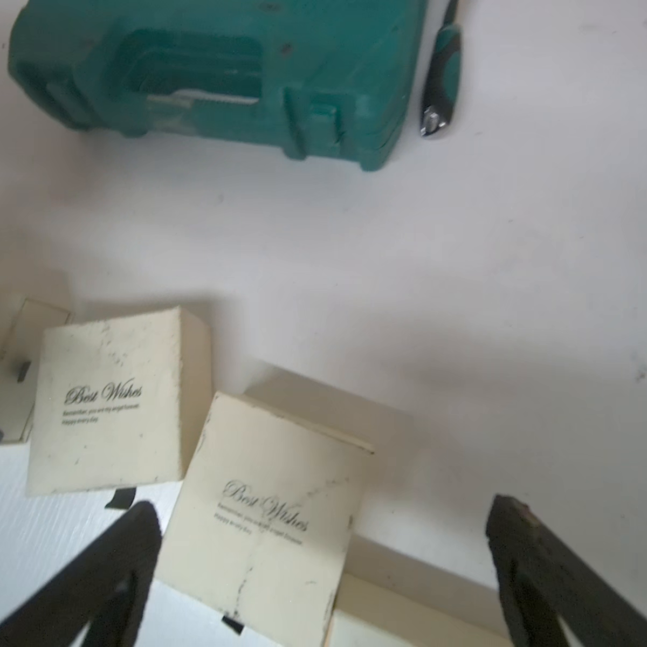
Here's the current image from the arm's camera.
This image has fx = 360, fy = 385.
Input: Tell me if the tool tip is pointed at the teal tool case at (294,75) with no more than 48mm of miss.
Output: nope
Input: Would the teal tool case remain out ahead of the end effector after it moves 100mm forward?
Output: yep
